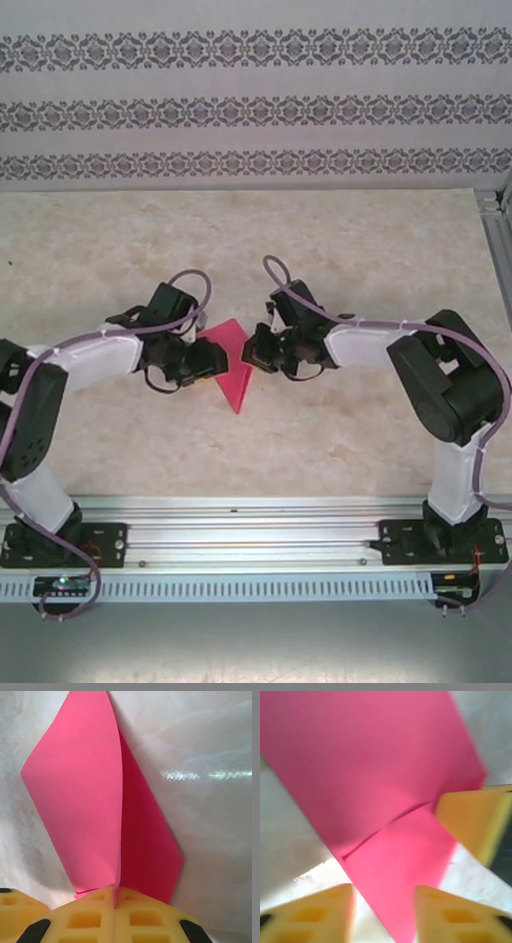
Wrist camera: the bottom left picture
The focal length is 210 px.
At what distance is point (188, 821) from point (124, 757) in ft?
0.13

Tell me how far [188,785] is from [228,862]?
0.101 ft

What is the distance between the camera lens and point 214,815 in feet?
0.24

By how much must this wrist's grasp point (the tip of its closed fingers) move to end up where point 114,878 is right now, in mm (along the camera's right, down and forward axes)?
(-2, -3, 20)

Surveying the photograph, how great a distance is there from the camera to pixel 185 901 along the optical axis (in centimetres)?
8.9

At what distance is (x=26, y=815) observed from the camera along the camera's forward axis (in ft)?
0.55

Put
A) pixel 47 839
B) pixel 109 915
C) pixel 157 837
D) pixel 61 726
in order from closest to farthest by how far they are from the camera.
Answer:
pixel 109 915, pixel 157 837, pixel 61 726, pixel 47 839

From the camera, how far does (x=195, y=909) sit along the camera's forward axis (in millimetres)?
86

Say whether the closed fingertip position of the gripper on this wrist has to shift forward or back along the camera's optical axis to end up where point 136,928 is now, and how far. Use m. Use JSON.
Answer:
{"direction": "back", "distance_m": 0.034}

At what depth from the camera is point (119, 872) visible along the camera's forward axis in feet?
0.35

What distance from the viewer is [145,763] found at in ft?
0.28

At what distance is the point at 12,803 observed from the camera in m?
0.18

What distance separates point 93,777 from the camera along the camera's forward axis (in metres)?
0.10

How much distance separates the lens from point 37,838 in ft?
0.54

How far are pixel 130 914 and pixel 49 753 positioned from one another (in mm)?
103

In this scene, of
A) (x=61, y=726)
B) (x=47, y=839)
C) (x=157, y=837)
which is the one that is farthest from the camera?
(x=47, y=839)

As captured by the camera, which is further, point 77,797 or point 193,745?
point 77,797

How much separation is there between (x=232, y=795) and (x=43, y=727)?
0.370ft

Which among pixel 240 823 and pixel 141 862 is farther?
pixel 141 862

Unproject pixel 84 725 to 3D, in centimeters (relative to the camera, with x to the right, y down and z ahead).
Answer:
(-2.1, -4.5, 10.1)

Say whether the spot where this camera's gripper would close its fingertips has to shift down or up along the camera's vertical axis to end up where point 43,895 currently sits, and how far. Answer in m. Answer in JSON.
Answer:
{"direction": "down", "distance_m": 0.036}

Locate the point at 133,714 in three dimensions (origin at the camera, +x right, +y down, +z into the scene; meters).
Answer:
(0.003, -0.041, 0.084)

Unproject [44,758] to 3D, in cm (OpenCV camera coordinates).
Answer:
(-5.2, -3.7, 12.9)

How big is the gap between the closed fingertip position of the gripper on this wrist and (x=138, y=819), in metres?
0.04

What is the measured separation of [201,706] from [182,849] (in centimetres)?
5.2

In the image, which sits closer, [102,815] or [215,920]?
[215,920]

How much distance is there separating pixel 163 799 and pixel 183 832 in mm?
15
